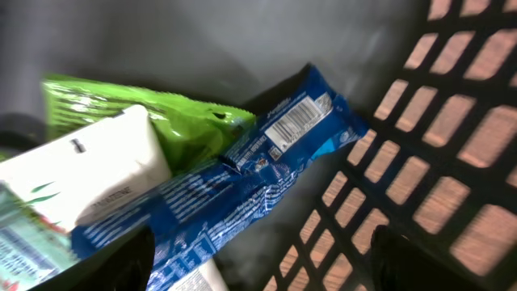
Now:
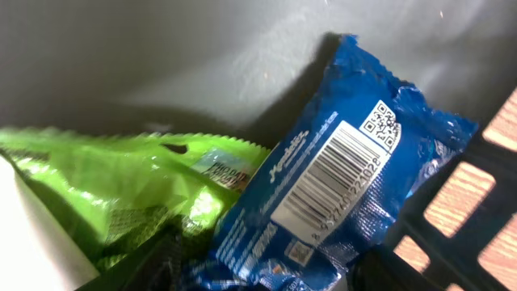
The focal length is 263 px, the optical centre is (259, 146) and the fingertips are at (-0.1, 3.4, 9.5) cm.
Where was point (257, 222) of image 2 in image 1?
[256, 134]
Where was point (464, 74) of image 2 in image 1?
[369, 84]
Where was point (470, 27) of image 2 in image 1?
[371, 59]
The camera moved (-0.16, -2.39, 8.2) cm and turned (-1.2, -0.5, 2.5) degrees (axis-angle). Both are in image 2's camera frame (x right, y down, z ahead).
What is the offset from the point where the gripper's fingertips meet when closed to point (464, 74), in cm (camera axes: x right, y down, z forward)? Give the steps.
Match in image 1: (369, 84)
Lens distortion: small
With the camera's turn undone = (369, 84) rotated by (1.2, 0.5, -2.5) degrees = (369, 73)
Disparity in x = 369 − 464 = -95 px
Pixels from centre = 369 − 259 = 110 px
Depth = (focal length × move right − pixels from centre × move ahead) ÷ disparity = (263 × (-0.16) − 110 × 8.2) ÷ (-95) = (-42.08 − 902) ÷ (-95) = -944.08 ÷ (-95) = 9.9 cm
Right of the camera ≈ 7.9 cm
Down from the camera ≈ -2.7 cm
From the fingertips = (right, down, depth) − fingertips = (7.9, -2.7, 9.9) − (-0.1, 3.4, 9.5) = (8.0, -6.1, 0.4) cm
Between the fingers? no
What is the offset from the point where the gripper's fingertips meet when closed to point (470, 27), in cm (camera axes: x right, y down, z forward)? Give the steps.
Match in image 1: (371, 59)
Lens distortion: small
With the camera's turn undone = (371, 59) rotated by (1.2, 0.5, -2.5) degrees = (370, 48)
Disparity in x = 370 − 470 = -100 px
Pixels from centre = 370 − 259 = 111 px
Depth = (focal length × move right − pixels from centre × move ahead) ÷ disparity = (263 × (-0.16) − 111 × 8.2) ÷ (-100) = (-42.08 − 910.2) ÷ (-100) = -952.28 ÷ (-100) = 9.5 cm
Right of the camera ≈ 7.8 cm
Down from the camera ≈ -4.3 cm
From the fingertips = (right, down, depth) − fingertips = (7.8, -4.3, 9.5) − (-0.1, 3.4, 9.5) = (7.9, -7.7, 0.0) cm
Between the fingers? no
